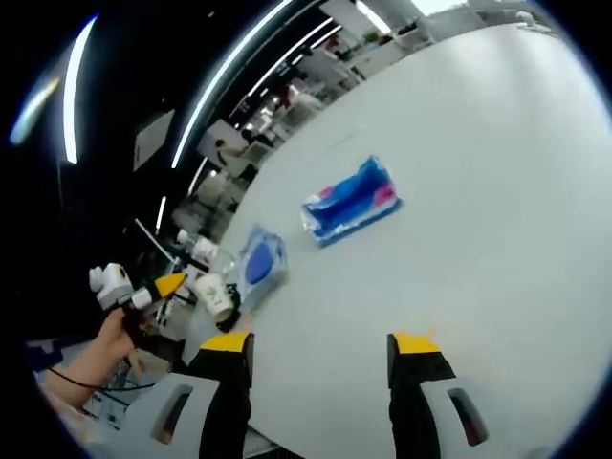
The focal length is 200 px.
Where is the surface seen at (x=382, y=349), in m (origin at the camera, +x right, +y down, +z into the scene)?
(0.053, 0.088, 0.137)

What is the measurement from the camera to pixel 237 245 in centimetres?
60.5

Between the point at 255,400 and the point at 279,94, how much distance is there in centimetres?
273.8

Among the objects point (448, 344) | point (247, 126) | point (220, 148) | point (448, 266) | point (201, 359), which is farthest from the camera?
point (247, 126)

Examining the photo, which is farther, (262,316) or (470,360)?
(262,316)

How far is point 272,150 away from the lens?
9.153ft

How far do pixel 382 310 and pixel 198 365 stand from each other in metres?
0.144

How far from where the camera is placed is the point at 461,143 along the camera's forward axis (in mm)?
178

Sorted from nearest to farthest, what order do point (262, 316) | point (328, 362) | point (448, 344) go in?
point (448, 344) < point (328, 362) < point (262, 316)

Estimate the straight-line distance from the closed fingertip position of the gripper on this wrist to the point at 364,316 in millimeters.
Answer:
54

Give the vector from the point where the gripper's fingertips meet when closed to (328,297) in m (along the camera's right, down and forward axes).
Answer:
(0.002, 0.009, 0.086)

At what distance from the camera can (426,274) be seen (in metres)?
0.146

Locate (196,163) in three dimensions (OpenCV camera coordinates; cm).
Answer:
(-291.8, -185.7, 404.8)

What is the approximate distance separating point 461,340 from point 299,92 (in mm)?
2803

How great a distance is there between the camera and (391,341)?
0.301 feet

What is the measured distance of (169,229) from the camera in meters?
4.070

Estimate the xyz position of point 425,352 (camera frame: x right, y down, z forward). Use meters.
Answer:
(0.052, 0.054, 0.075)

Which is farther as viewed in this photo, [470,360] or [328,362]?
[328,362]

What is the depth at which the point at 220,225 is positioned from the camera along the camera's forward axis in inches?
175.82

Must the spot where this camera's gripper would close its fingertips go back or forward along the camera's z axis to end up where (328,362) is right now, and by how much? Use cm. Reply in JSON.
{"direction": "forward", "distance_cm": 3.7}

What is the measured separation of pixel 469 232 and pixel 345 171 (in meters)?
0.253

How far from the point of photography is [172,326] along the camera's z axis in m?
1.379

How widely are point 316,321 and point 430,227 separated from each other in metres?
0.152

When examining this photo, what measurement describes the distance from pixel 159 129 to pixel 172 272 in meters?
3.116

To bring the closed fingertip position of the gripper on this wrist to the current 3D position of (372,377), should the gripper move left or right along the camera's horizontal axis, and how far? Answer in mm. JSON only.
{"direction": "right", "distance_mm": 33}

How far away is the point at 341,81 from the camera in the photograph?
6.619 ft

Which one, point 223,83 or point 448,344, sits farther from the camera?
point 223,83
